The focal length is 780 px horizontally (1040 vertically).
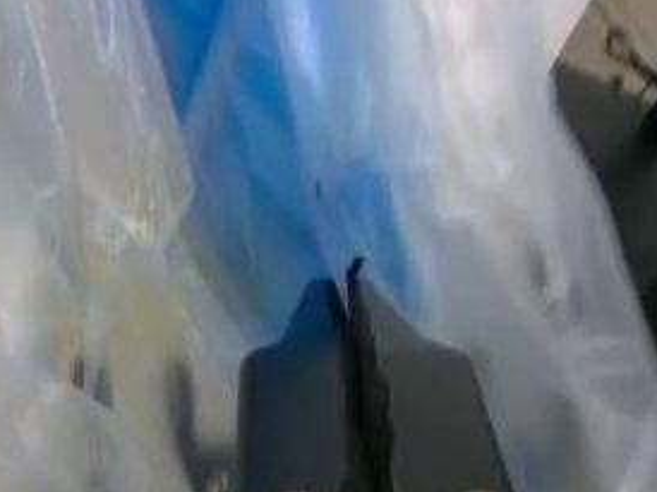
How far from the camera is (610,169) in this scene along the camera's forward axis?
4.107 feet

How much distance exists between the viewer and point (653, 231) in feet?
3.963

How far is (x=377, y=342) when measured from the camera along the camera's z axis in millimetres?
117

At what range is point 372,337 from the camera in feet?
0.389
